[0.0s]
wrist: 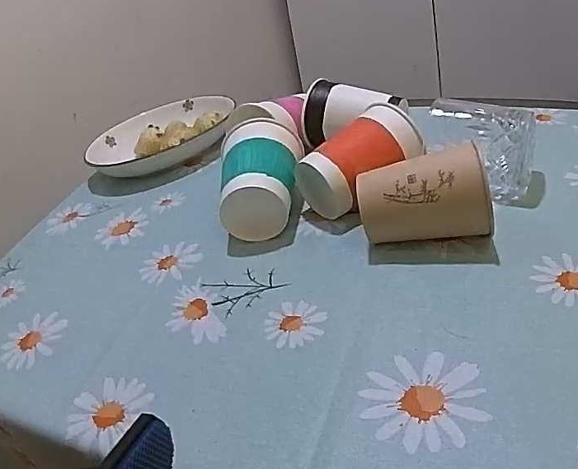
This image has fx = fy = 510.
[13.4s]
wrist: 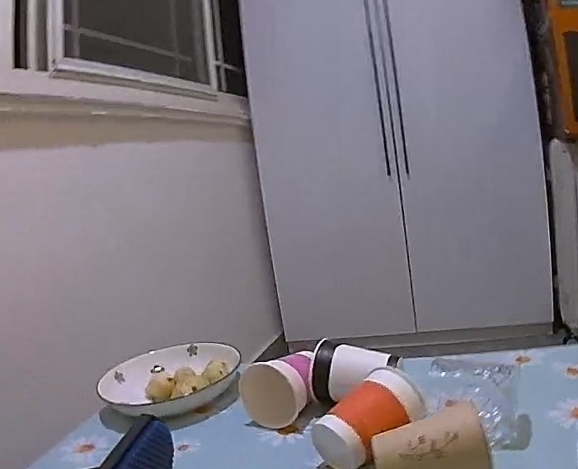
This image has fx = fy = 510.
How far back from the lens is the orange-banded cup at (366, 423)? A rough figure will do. ~41 cm
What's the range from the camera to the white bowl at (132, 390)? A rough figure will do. ~68 cm
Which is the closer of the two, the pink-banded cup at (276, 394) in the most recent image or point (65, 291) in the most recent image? The pink-banded cup at (276, 394) in the most recent image
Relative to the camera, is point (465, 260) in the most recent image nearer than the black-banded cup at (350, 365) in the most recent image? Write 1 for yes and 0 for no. 0
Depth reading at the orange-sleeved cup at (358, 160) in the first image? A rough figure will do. ~39 cm
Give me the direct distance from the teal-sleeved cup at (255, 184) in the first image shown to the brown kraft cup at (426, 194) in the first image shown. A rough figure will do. ~13 cm
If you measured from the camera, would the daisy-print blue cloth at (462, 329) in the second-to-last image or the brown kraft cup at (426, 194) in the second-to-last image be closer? The daisy-print blue cloth
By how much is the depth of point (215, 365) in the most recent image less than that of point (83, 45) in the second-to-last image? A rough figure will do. 27 cm
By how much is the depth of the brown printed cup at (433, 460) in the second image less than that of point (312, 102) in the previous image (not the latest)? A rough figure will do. 15 cm
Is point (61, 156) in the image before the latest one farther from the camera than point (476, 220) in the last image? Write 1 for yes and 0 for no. 0
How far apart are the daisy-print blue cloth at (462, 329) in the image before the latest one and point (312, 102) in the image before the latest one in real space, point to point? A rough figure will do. ~30 cm
